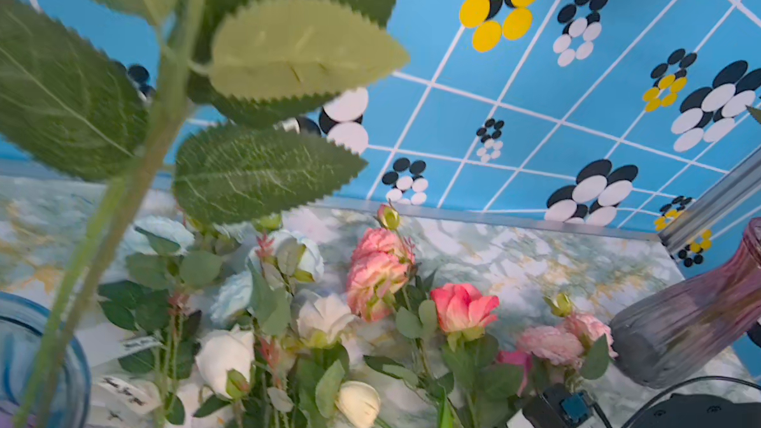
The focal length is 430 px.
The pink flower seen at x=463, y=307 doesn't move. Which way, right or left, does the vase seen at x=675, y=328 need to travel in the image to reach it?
Left

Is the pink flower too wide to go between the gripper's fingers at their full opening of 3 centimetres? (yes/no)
Yes

